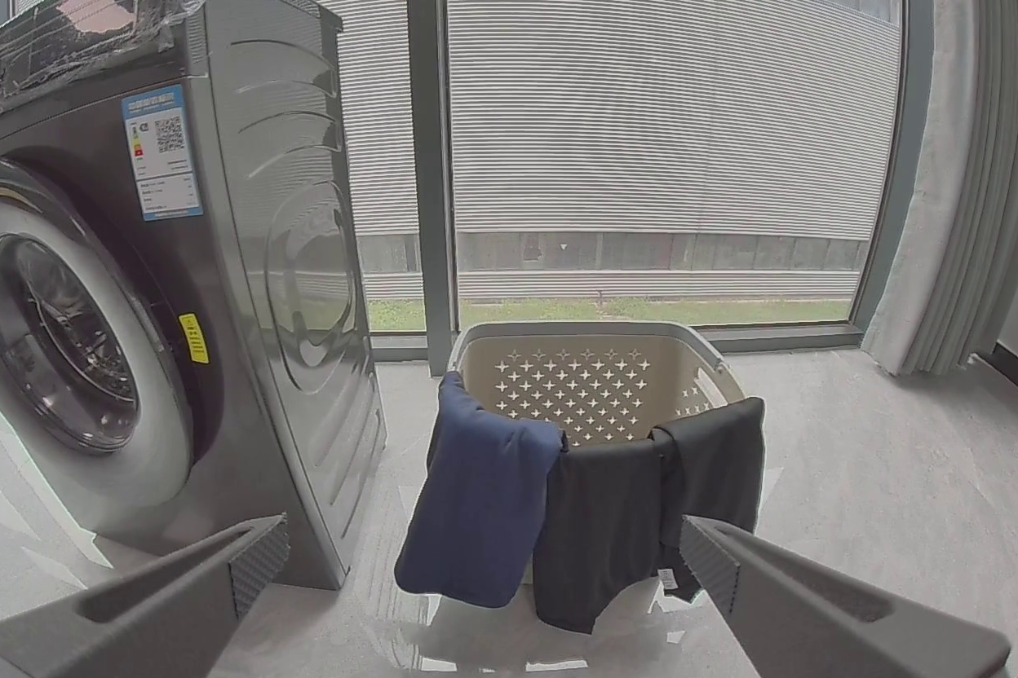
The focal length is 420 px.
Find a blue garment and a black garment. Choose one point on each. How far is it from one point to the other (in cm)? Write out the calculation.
Blue garment: at (475, 525), depth ≈ 45.8 cm
Black garment: at (599, 538), depth ≈ 45.9 cm
Offset across the image ≈ 15.1 cm
Depth offset = 45.9 - 45.8 = 0.1 cm
Straight-line distance = sqrt(offset across the image^2 + depth offset^2) = sqrt(15.1^2 + 0.1^2) = 15.1 cm
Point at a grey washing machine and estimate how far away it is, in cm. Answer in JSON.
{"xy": [132, 164], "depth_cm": 29.6}
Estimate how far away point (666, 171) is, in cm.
106.1
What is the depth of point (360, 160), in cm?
103.2
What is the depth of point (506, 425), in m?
0.44
